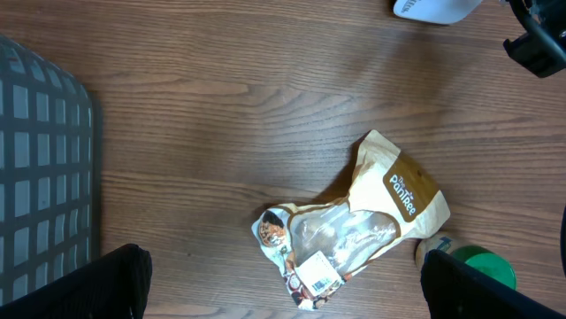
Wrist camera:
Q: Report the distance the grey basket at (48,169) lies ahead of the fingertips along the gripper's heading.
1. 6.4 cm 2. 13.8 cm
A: 2.
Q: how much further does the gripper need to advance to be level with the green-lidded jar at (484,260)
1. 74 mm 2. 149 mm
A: 2.
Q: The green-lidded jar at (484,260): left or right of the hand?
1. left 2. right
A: 2.
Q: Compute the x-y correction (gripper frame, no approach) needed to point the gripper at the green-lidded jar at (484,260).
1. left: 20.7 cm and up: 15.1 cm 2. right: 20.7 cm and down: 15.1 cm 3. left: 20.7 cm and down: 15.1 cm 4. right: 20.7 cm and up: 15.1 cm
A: 2.
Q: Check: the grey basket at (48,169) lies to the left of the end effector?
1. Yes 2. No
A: 1.
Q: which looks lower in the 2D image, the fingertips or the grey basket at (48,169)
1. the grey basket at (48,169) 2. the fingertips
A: 2.
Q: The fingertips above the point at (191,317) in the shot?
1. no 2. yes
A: 2.
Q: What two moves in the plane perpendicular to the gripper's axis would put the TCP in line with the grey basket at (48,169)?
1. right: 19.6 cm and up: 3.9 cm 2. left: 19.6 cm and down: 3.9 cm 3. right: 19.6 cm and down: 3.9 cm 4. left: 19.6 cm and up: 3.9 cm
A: 2.
